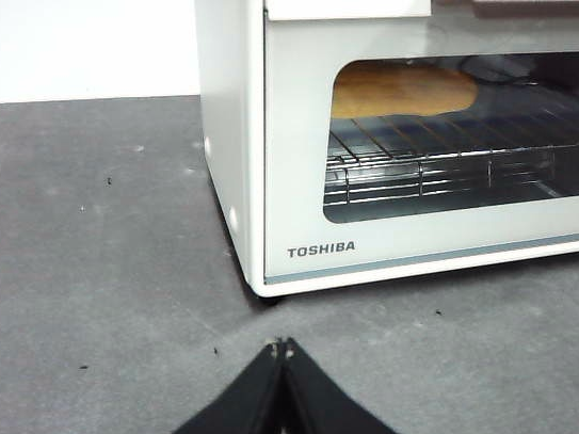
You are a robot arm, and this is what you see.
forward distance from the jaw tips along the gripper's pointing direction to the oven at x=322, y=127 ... 13.6cm
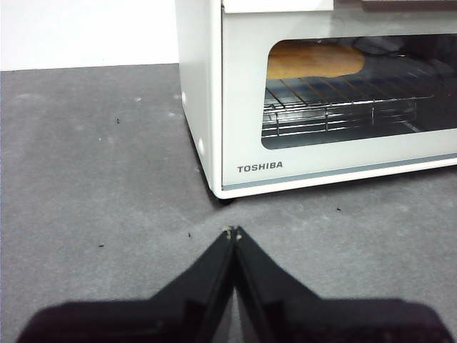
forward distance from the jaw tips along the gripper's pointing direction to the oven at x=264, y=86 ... 13.7cm
